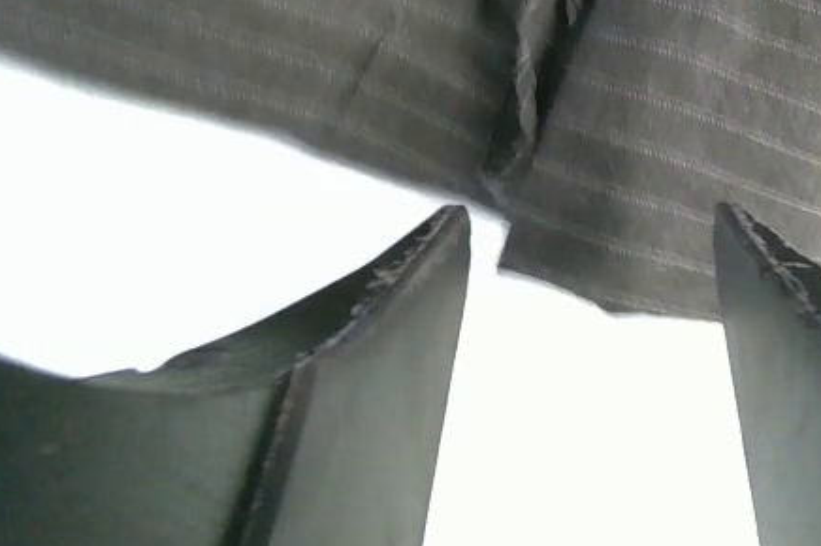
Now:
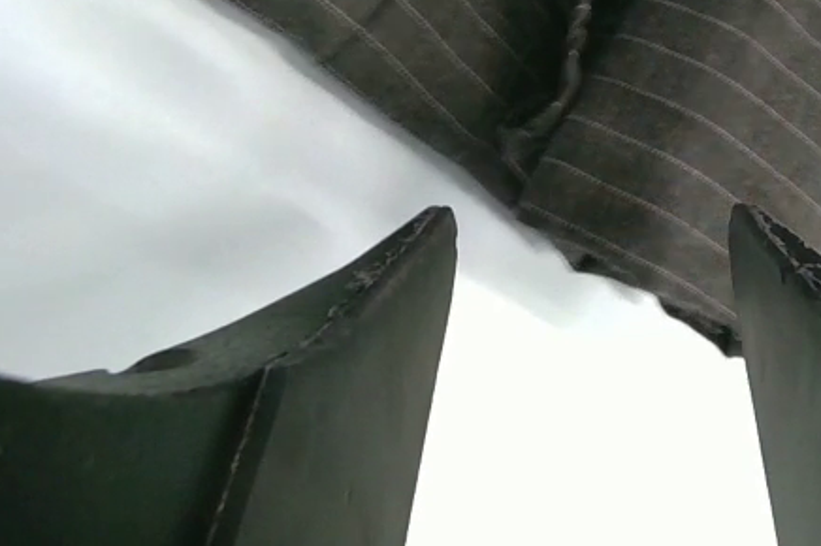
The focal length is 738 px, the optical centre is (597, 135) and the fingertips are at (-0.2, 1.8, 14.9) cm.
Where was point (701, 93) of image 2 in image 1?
[647, 123]
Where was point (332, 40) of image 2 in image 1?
[317, 135]
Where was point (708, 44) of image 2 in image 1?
[648, 73]
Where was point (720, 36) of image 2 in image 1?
[659, 63]
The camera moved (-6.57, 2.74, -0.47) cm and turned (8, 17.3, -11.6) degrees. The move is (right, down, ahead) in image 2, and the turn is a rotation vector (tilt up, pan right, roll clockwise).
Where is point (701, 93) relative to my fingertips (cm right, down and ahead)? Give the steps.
Match in image 1: (647, 123)
Lens distortion: small
With the camera's turn undone = (647, 123) rotated by (-8, -17.3, 11.6) degrees = (412, 215)
Shift in x = 412 - 701 = -289 px
Pixels from centre = 412 - 597 = -185 px
Depth = (focal length · move right - pixels from centre · move ahead) / shift = (738 · (-6.57) - (-185) · (-0.47)) / (-289) = (-4848.66 - 86.95) / (-289) = -4935.61 / (-289) = 17.1 cm
Right of the camera = (x - centre x) · depth / focal length = (701 - 597) · 17.1 / 738 = 2.4 cm
Down from the camera = (y - centre y) · depth / focal length = (93 - 135) · 17.1 / 738 = -1.0 cm
Offset = (right, down, depth) - fingertips = (2.4, -1.0, 17.1) - (-0.2, 1.8, 14.9) = (2.6, -2.8, 2.2) cm
Would closing now pinch that exact spot? no
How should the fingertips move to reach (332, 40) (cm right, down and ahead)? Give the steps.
Match in image 1: (317, 135)
Lens distortion: small
With the camera's turn undone = (317, 135) rotated by (-8, -17.3, 11.6) degrees = (14, 155)
Shift in x = 14 - 332 = -318 px
Pixels from centre = 14 - 597 = -583 px
Depth = (focal length · move right - pixels from centre · move ahead) / shift = (738 · (-6.57) - (-583) · (-0.47)) / (-318) = (-4848.66 - 274.01) / (-318) = -5122.67 / (-318) = 16.1 cm
Right of the camera = (x - centre x) · depth / focal length = (332 - 597) · 16.1 / 738 = -5.8 cm
Down from the camera = (y - centre y) · depth / focal length = (40 - 135) · 16.1 / 738 = -2.1 cm
Offset = (right, down, depth) - fingertips = (-5.8, -2.1, 16.1) - (-0.2, 1.8, 14.9) = (-5.6, -3.9, 1.2) cm
Would closing now pinch that exact spot? no
